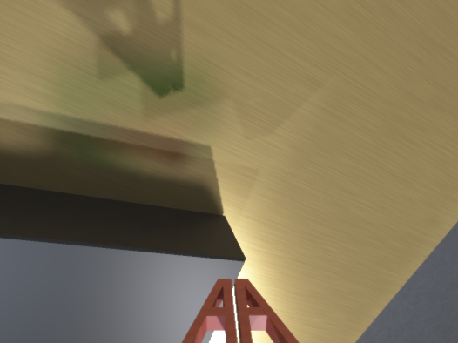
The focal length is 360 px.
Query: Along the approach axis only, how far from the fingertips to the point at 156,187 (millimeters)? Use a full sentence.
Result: The forward offset of the point at 156,187 from the gripper's fingertips along the tool axis is 38 millimeters.
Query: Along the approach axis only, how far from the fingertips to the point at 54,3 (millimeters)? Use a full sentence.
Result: The forward offset of the point at 54,3 from the gripper's fingertips along the tool axis is 33 millimeters.
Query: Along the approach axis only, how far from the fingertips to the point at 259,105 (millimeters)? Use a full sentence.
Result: The forward offset of the point at 259,105 from the gripper's fingertips along the tool axis is 49 millimeters.
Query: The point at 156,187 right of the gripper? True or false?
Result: false
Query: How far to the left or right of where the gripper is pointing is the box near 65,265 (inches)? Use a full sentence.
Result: The off-center distance of the box near 65,265 from the gripper centerline is 2.1 inches to the left.
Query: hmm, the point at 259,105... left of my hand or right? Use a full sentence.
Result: From the hand's current position, the point at 259,105 is to the right.
